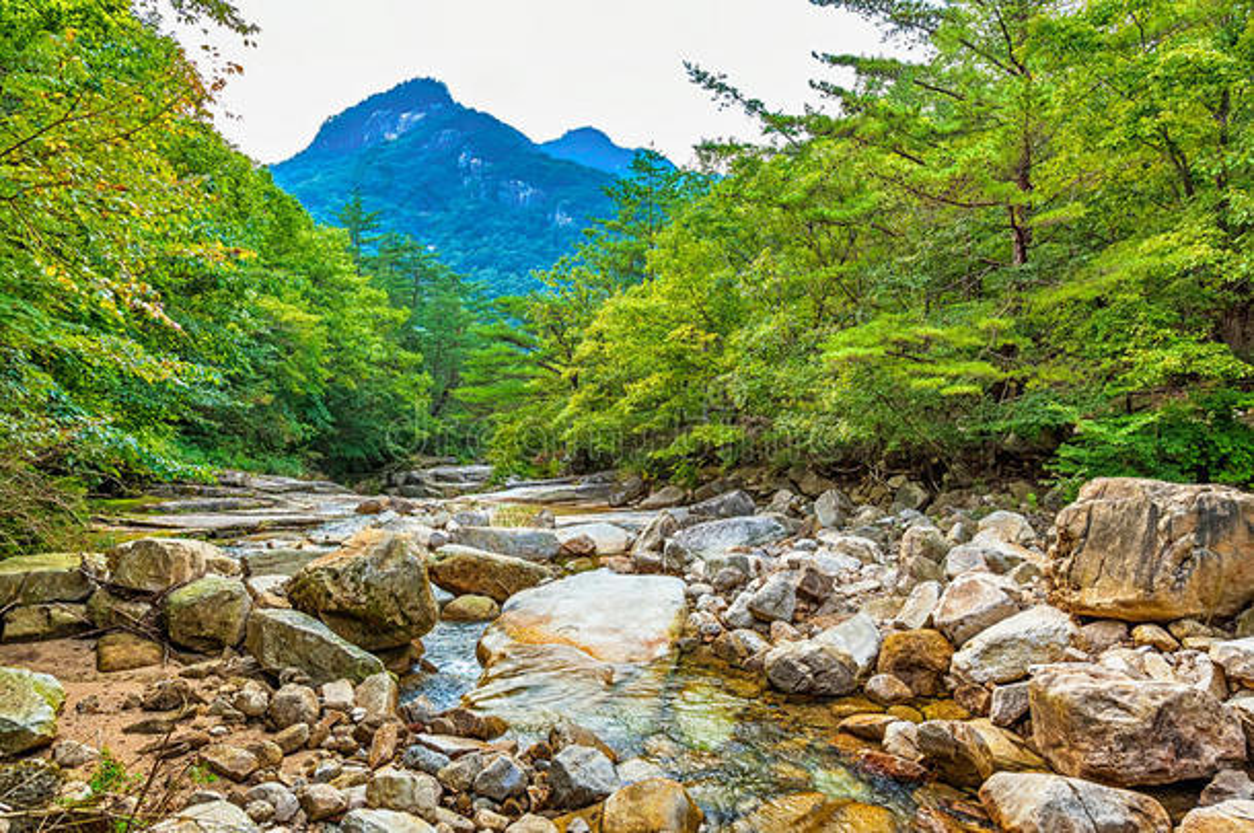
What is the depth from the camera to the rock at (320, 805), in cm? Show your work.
Opposite edges: (299, 802), (348, 802)
Actual size parallel to the image plane ≈ 21.1 cm
Apparent size = 348 - 299 = 49 px
Focal length ≈ 580 px
Distance from the camera = focal length × actual size / apparent size = 580 × 21.1 / 49 = 249.8 cm
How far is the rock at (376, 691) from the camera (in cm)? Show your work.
Opposite edges: (384, 670), (384, 718)
Actual size parallel to the image plane ≈ 28.9 cm
Apparent size = 718 - 670 = 48 px
Distance from the camera = focal length × actual size / apparent size = 580 × 28.9 / 48 = 349.2 cm
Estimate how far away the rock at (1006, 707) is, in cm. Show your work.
Opposite edges: (1009, 683), (1009, 728)
Actual size parallel to the image plane ≈ 27.5 cm
Apparent size = 728 - 683 = 45 px
Distance from the camera = focal length × actual size / apparent size = 580 × 27.5 / 45 = 354.4 cm
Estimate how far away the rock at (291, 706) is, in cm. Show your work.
Opposite edges: (268, 706), (320, 706)
Actual size parallel to the image plane ≈ 28.4 cm
Apparent size = 320 - 268 = 52 px
Distance from the camera = focal length × actual size / apparent size = 580 × 28.4 / 52 = 316.8 cm
